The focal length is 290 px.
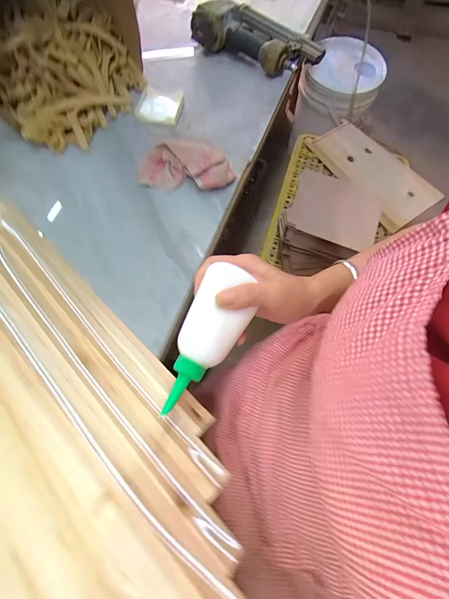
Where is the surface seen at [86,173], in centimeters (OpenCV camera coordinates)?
(-22.4, -20.5, 47.0)

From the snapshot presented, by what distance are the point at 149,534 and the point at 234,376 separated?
0.223 metres

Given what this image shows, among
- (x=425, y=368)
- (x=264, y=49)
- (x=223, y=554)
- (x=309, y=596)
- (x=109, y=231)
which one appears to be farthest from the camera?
(x=264, y=49)

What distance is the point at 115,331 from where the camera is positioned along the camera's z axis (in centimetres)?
37.5

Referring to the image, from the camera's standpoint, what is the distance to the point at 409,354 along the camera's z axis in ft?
0.520

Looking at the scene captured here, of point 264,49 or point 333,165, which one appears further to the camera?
point 333,165

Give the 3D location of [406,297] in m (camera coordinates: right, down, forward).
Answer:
(0.116, -0.001, 0.186)

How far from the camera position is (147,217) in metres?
0.448

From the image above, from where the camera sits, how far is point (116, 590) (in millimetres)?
245

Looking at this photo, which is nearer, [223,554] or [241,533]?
[223,554]

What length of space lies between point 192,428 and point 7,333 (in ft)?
0.746

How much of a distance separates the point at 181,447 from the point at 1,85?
63.8 centimetres

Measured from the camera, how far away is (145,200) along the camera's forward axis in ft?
1.505

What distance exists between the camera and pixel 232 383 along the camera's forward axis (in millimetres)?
442

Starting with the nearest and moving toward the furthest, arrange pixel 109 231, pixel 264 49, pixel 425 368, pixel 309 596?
1. pixel 425 368
2. pixel 309 596
3. pixel 109 231
4. pixel 264 49

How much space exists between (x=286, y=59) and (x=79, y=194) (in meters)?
0.460

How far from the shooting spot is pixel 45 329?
13.20 inches

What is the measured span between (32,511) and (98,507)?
0.058 metres

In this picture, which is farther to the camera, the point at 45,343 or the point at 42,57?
the point at 42,57

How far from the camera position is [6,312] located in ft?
1.074

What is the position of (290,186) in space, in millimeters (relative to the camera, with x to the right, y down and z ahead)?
(217, -371, 950)

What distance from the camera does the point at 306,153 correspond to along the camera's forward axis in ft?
3.280

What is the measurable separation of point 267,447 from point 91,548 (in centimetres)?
20.7
